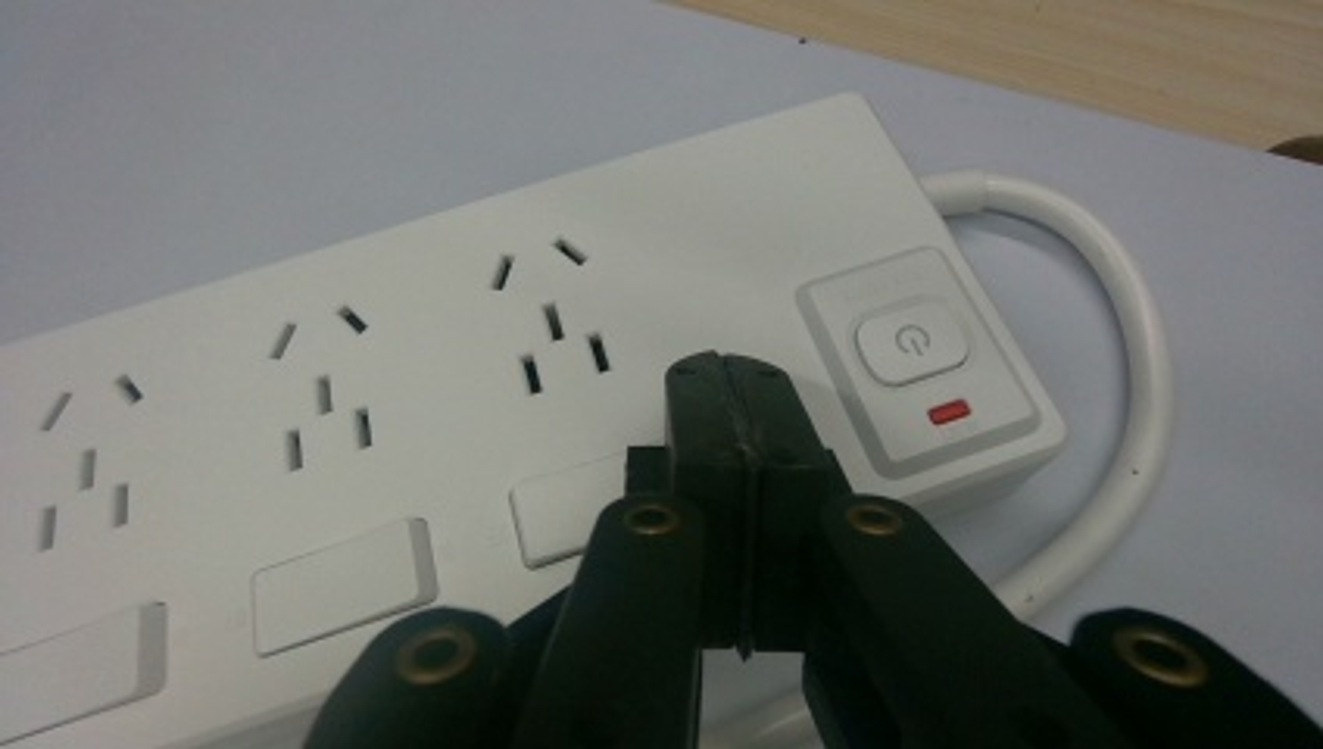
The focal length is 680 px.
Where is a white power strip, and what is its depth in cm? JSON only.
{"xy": [313, 444], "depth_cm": 12.0}
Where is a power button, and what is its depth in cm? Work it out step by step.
Location: (912, 341)
Opposite edges: (865, 358), (960, 326)
Size in pixels = sqrt((960 - 865)^2 + (358 - 326)^2) = 100 px
True size: about 1.7 cm
Depth = focal length * true size / size in pixels = 680 * 1.7 / 100 = 11.6 cm
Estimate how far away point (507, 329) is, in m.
0.13
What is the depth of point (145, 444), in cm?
12.3
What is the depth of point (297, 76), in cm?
20.0
